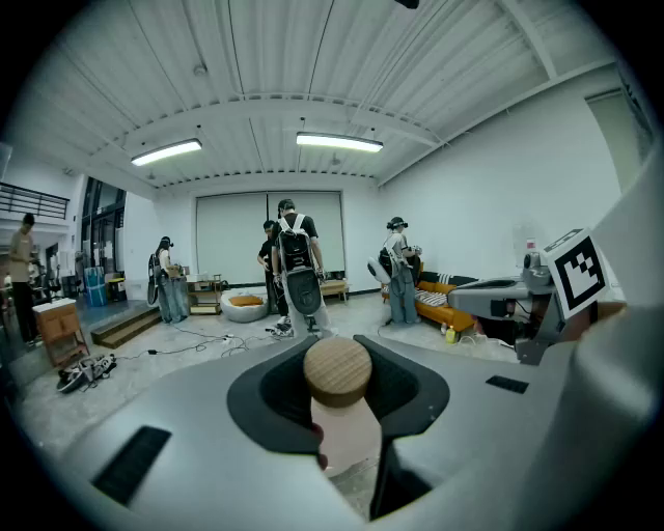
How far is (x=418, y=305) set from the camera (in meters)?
2.14

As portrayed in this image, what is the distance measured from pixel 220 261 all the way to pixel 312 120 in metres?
3.44

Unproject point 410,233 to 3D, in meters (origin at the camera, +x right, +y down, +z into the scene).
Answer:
(1.692, -0.634, 3.204)

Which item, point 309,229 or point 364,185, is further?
point 364,185

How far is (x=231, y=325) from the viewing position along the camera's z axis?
2.32 metres

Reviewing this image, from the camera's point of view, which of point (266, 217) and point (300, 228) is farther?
point (266, 217)

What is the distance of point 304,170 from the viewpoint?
3296 mm

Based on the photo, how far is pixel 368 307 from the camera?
10.078ft

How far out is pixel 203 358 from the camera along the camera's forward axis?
1379 millimetres

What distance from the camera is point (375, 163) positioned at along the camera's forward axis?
3083 millimetres

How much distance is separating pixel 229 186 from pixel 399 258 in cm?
376.5

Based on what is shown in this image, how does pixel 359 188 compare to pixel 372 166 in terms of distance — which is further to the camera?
pixel 359 188

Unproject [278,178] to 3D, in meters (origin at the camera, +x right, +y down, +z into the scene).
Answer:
(-1.248, -1.925, 3.236)

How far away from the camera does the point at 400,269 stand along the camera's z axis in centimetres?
205.8

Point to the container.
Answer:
[351, 441]

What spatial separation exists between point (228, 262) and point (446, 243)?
4532 mm

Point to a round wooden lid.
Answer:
[337, 370]

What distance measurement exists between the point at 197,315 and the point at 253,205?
2.76 metres

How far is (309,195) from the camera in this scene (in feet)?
12.19
